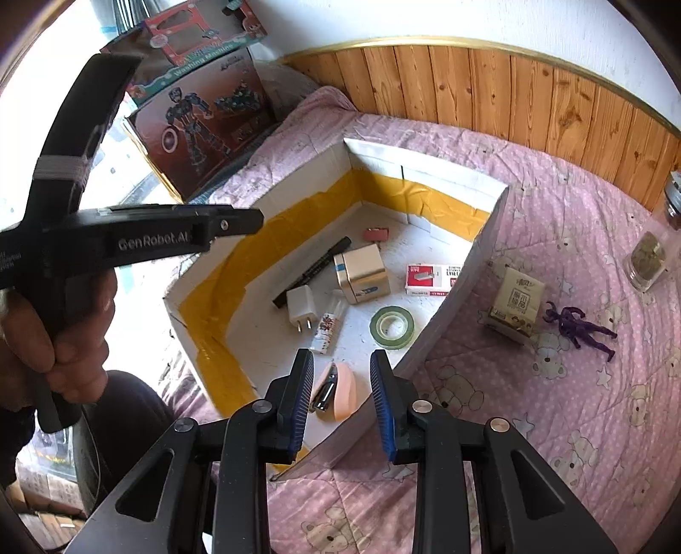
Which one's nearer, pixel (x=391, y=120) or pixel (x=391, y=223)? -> pixel (x=391, y=223)
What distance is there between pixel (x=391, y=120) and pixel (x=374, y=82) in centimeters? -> 11.9 centimeters
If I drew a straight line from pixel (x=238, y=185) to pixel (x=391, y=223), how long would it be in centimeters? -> 40.3 centimeters
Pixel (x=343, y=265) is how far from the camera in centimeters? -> 28.6 centimeters
